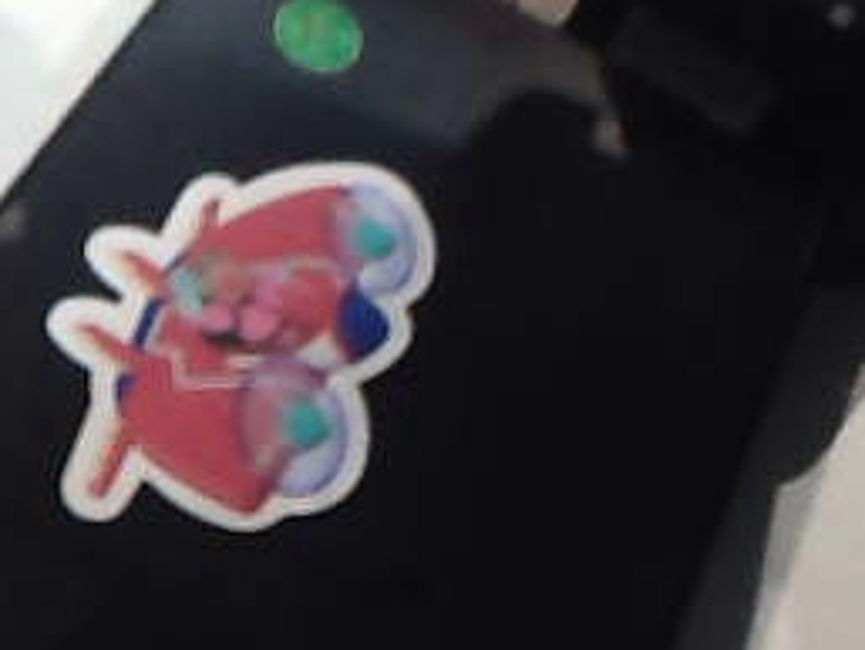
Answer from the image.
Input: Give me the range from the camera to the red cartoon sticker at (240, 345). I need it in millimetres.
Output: The camera is separated from the red cartoon sticker at (240, 345) by 151 mm.
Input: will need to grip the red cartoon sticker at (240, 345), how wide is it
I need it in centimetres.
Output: The breadth of the red cartoon sticker at (240, 345) is about 3.6 cm.
